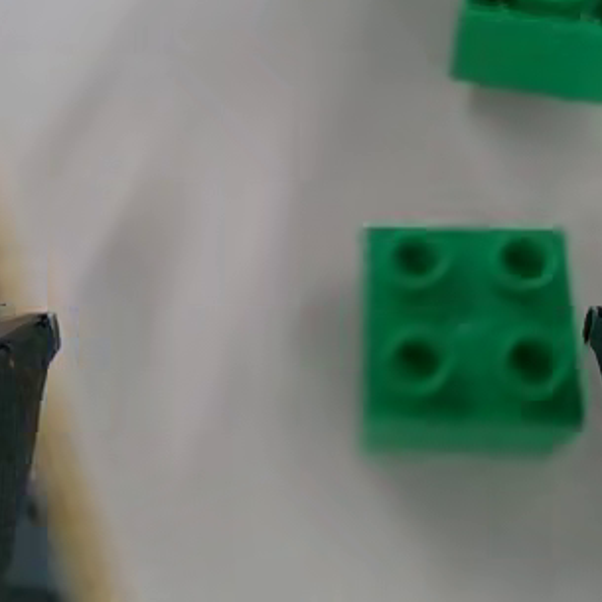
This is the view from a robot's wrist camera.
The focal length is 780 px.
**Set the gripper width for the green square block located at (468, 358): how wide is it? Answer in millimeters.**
It's about 30 millimeters across.

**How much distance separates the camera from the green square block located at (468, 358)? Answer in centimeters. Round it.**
Estimated at 11 centimeters.

